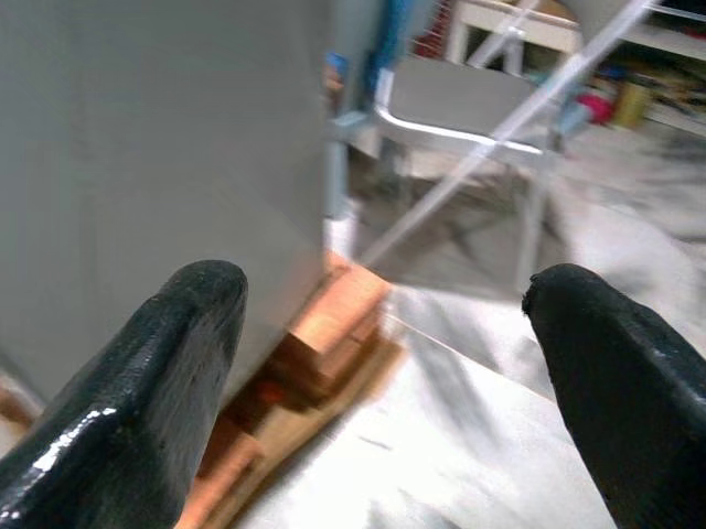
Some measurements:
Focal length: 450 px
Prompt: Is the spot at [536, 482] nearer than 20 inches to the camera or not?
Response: no

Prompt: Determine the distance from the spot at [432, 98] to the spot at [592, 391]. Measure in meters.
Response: 0.914 meters

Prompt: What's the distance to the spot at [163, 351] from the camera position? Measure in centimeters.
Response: 6.4 centimeters

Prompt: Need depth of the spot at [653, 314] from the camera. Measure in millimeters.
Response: 75 millimeters

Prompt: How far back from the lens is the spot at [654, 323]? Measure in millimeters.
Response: 72 millimeters

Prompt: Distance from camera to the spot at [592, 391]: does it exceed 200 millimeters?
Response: no

